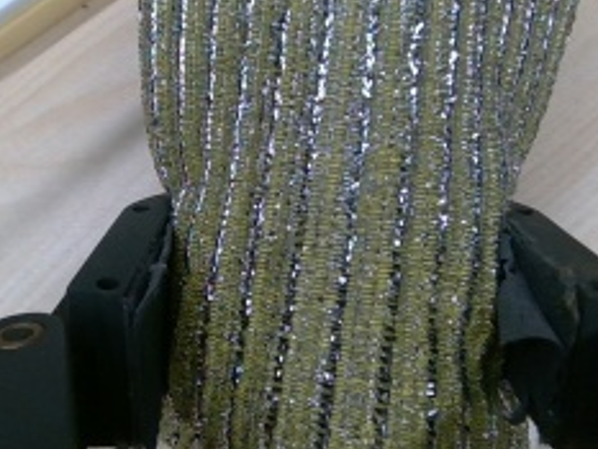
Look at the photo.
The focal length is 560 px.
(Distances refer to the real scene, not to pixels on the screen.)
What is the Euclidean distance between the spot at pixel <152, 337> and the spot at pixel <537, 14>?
7.0 cm
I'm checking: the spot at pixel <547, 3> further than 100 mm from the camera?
no
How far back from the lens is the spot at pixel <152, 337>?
7.8 cm
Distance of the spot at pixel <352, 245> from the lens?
7.5 cm
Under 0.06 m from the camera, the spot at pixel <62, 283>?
no
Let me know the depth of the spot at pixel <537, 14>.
7.7 cm
